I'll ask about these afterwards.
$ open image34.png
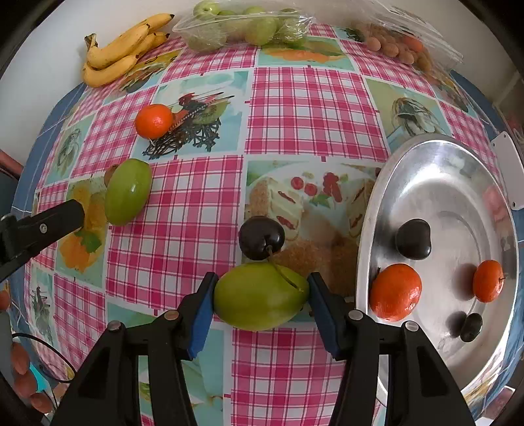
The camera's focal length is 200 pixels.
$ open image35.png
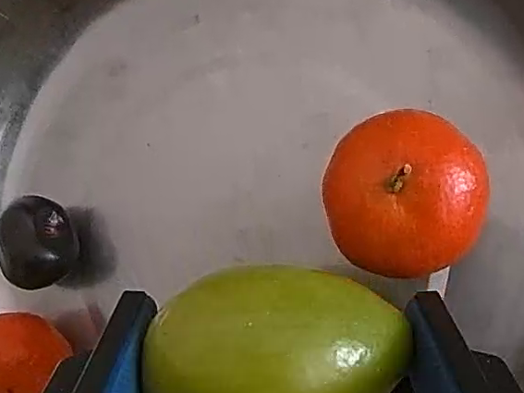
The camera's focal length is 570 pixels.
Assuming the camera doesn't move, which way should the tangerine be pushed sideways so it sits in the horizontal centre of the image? left
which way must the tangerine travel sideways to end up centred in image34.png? left
